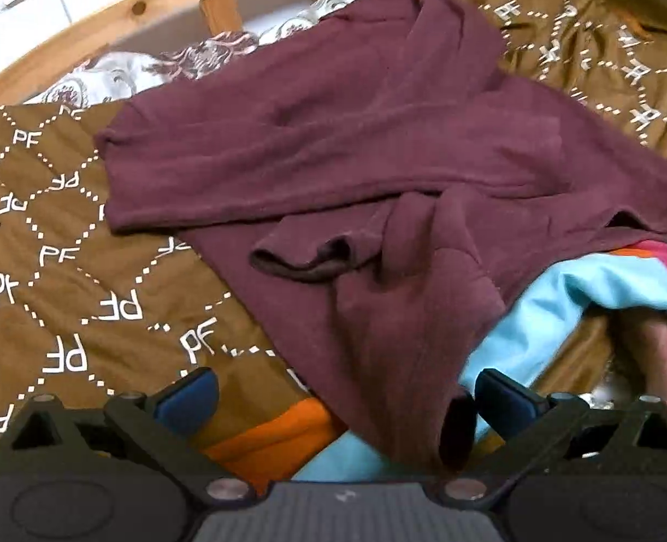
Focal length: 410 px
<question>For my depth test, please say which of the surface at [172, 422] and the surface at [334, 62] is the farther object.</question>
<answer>The surface at [334, 62].</answer>
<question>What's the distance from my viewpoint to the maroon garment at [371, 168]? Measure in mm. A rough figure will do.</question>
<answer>Approximately 290 mm.</answer>
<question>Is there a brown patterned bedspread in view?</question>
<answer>Yep.</answer>
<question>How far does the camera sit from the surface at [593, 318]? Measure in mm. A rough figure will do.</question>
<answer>Approximately 180 mm.</answer>
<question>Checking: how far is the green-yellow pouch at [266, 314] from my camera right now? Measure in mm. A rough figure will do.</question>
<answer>I'd need a view that shows the green-yellow pouch, and this one doesn't.</answer>
